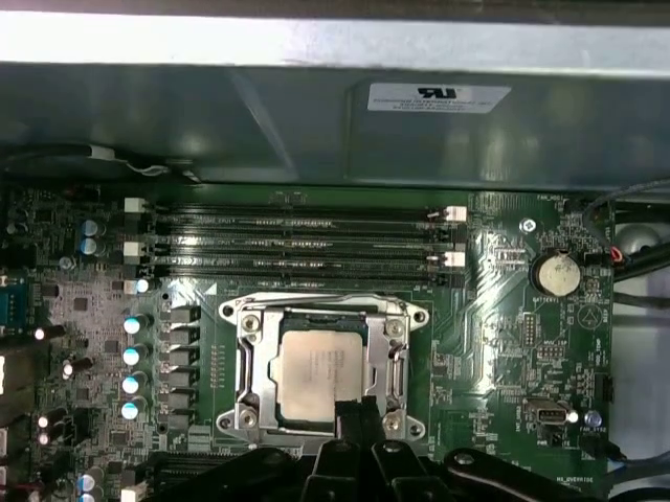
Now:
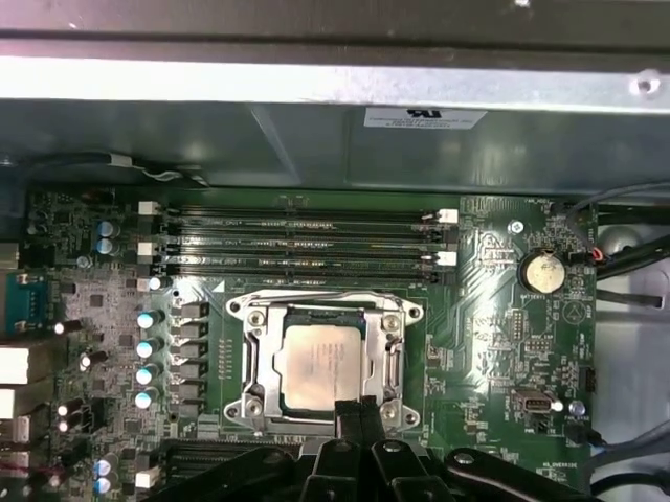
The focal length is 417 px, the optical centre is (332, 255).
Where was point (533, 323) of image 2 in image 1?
[546, 328]
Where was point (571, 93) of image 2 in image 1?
[629, 53]
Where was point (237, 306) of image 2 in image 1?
[230, 310]
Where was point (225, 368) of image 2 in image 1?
[218, 376]
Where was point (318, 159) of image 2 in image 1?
[316, 151]
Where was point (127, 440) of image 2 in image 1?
[113, 453]
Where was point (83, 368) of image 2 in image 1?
[65, 376]
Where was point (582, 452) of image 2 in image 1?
[599, 466]
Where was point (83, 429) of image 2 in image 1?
[65, 441]
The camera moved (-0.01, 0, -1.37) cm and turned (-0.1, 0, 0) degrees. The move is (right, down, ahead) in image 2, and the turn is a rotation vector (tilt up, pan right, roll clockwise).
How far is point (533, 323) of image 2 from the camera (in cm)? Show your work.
In image 1: (546, 328)
Lens distortion: small
Without the rotation = (546, 328) rotated by (0.1, 0, 0) degrees = (546, 327)
Disparity in x = 546 - 533 = 13 px
Pixels from centre = 546 - 332 = 214 px
Depth = (focal length * move right - pixels from centre * move ahead) / disparity = (417 * (-0.01) - 214 * (-1.37)) / 13 = (-4.17 - (-293.18)) / 13 = 289.01 / 13 = 22.2 cm
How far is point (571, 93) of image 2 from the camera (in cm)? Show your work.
In image 1: (629, 53)
Lens distortion: small
Without the rotation = (629, 53) rotated by (0.1, 0, 0) degrees = (629, 52)
Disparity in x = 629 - 571 = 58 px
Pixels from centre = 629 - 332 = 297 px
Depth = (focal length * move right - pixels from centre * move ahead) / disparity = (417 * (-0.01) - 297 * (-1.37)) / 58 = (-4.17 - (-406.89)) / 58 = 402.72 / 58 = 6.9 cm
